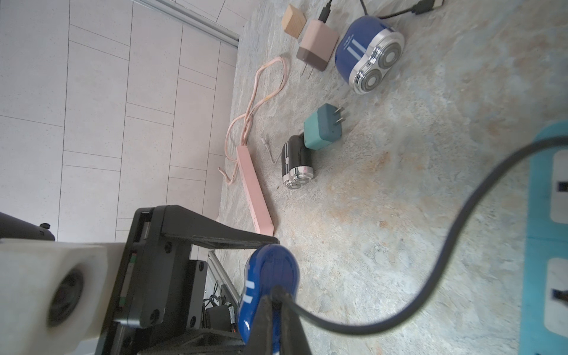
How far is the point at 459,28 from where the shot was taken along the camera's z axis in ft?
0.53

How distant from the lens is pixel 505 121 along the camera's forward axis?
5.33 inches

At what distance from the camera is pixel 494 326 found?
133mm

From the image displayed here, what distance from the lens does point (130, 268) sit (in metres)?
0.13

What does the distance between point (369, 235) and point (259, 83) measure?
0.43 m

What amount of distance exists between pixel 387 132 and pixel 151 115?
2.245 feet

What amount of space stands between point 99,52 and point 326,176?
716 mm

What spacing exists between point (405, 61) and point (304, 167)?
14.9cm

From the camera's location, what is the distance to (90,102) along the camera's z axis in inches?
22.08

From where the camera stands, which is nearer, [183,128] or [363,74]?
[363,74]

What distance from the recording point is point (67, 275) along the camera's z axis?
0.254 feet

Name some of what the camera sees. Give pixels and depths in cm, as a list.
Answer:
- black shaver (296,166): 28.1 cm
- teal adapter (322,129): 25.1 cm

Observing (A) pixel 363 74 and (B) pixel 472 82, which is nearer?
(B) pixel 472 82

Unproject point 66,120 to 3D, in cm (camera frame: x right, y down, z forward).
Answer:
(-56.7, -17.4, 54.1)

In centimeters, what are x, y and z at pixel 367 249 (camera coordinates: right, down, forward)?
(10.0, 6.2, 21.5)

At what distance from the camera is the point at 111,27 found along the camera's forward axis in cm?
56.3

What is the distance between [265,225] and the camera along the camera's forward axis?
36.7 centimetres

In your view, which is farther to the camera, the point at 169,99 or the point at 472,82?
the point at 169,99
